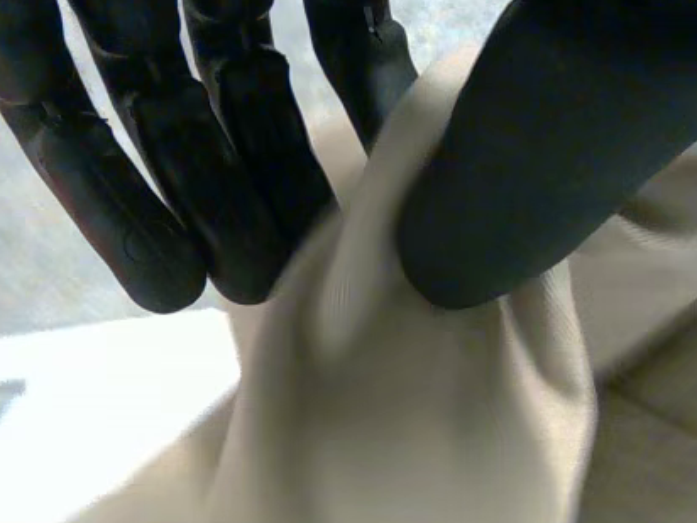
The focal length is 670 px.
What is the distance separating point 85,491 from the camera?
384mm

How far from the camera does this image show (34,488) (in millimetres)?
379

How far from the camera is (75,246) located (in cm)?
63.3

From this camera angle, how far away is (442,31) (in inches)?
28.62

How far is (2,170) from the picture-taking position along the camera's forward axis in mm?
596

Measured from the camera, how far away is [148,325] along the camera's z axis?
2.120 feet

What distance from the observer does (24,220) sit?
0.611m
